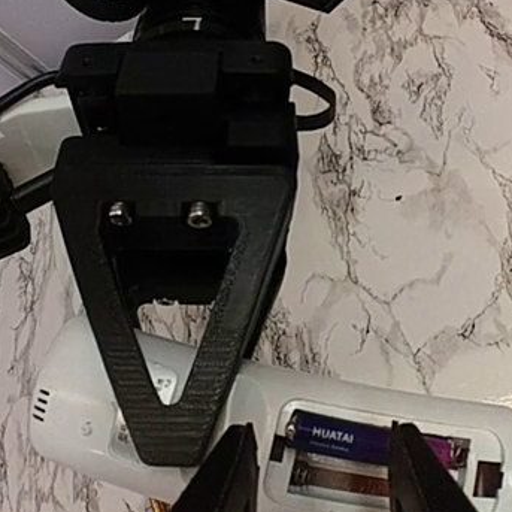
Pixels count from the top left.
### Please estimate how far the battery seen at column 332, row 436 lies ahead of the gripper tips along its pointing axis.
1.6cm.

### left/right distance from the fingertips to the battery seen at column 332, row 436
0.3cm to the right.

